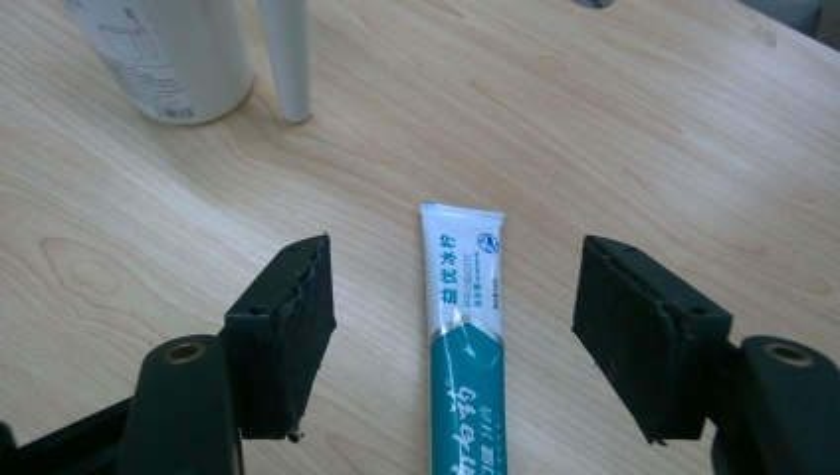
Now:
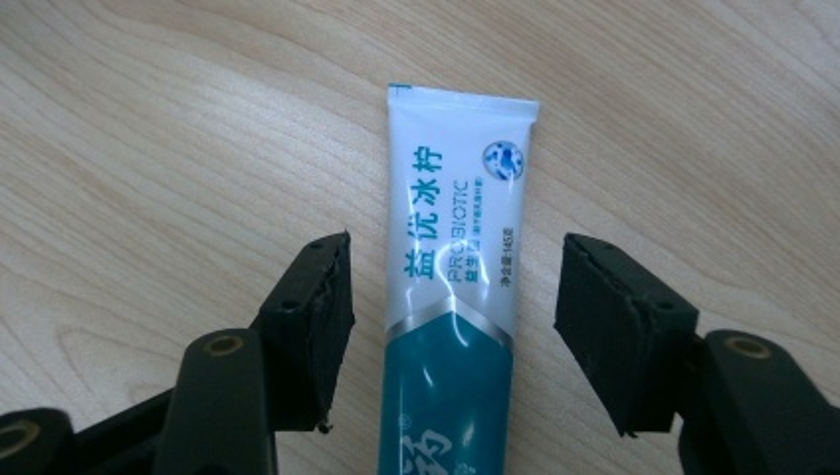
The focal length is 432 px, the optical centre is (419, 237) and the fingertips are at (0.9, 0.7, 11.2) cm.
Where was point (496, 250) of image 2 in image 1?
[489, 289]
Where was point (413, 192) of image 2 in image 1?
[441, 259]
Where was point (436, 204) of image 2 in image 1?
[455, 265]
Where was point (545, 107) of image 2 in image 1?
[506, 217]
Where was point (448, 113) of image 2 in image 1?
[455, 218]
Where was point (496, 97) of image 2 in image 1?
[480, 211]
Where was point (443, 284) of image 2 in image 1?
[462, 307]
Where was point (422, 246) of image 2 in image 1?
[449, 286]
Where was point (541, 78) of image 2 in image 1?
[502, 202]
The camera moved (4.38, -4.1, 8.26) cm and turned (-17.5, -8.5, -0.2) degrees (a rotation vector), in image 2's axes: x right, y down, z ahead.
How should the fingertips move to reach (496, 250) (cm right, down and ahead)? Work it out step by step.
Same point in image 1: (489, 289)
Lens distortion: small
Without the rotation = (489, 289) rotated by (17.5, 8.5, 0.2) degrees = (559, 155)
Disparity in y = 155 - 250 = -95 px
Pixels from centre = 155 - 237 = -82 px
Depth = (focal length × move down - pixels from centre × move ahead) / disparity = (432 × (-4.1) - (-82) × 8.26) / (-95) = (-1771.2 - (-677.32)) / (-95) = -1093.88 / (-95) = 11.5 cm
Right of the camera = (x - centre x) × depth / focal length = (496 - 419) × 11.5 / 432 = 2.0 cm
Down from the camera = (y - centre y) × depth / focal length = (250 - 237) × 11.5 / 432 = 0.3 cm
From the fingertips = (right, down, depth) - fingertips = (2.0, 0.3, 11.5) - (0.9, 0.7, 11.2) = (1.1, -0.4, 0.3) cm
Would the fingertips close on that exact spot? yes
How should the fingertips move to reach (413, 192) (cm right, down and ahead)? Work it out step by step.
Same point in image 1: (441, 259)
Lens distortion: small
Without the rotation = (441, 259) rotated by (17.5, 8.5, 0.2) degrees = (509, 124)
Disparity in x = 509 - 413 = 96 px
Pixels from centre = 509 - 419 = 90 px
Depth = (focal length × move right - pixels from centre × move ahead) / disparity = (432 × 4.38 - 90 × 8.26) / 96 = (1892.16 - 743.4) / 96 = 1148.76 / 96 = 12.0 cm
Right of the camera = (x - centre x) × depth / focal length = (413 - 419) × 12.0 / 432 = -0.2 cm
Down from the camera = (y - centre y) × depth / focal length = (192 - 237) × 12.0 / 432 = -1.2 cm
From the fingertips = (right, down, depth) - fingertips = (-0.2, -1.2, 12.0) - (0.9, 0.7, 11.2) = (-1.1, -1.9, 0.8) cm
Would the fingertips close on that exact spot? maybe
